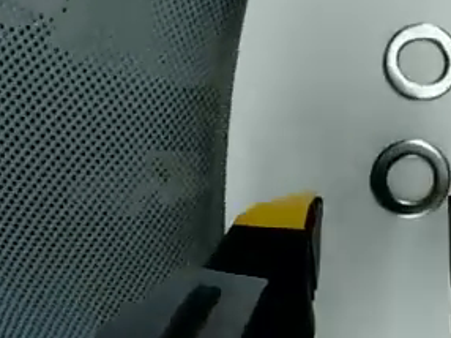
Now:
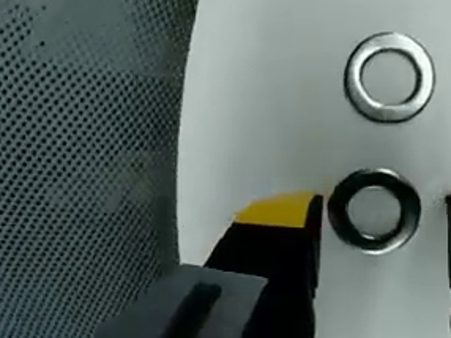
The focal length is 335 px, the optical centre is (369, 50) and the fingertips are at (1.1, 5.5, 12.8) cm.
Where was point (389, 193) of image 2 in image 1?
[423, 162]
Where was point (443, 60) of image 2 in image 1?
out of view
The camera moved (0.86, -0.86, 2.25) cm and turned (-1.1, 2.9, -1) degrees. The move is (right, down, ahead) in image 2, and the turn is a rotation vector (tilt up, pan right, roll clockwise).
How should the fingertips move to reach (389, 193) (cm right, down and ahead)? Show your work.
Same point in image 1: (423, 162)
Lens distortion: too large to triangulate
Depth ≈ 12.7 cm
Right of the camera ≈ 0.8 cm
Down from the camera ≈ 5.8 cm
Offset = (right, down, depth) - fingertips = (0.8, 5.8, 12.7) - (1.1, 5.5, 12.8) = (-0.3, 0.3, -0.1) cm
If I closed now, would that point be between the fingertips? yes
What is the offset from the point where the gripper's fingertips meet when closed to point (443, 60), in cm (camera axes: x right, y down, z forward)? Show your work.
Same point in image 1: out of view, so can't triangulate
Depth ≈ 13.7 cm
Right of the camera = (x - centre x) · depth / focal length = (443 - 369) · 13.7 / 335 = 3.0 cm
Down from the camera = (y - centre y) · depth / focal length = (60 - 50) · 13.7 / 335 = 0.4 cm
Offset = (right, down, depth) - fingertips = (3.0, 0.4, 13.7) - (1.1, 5.5, 12.8) = (1.9, -5.1, 0.9) cm
If I closed now, would that point be between the fingertips? no
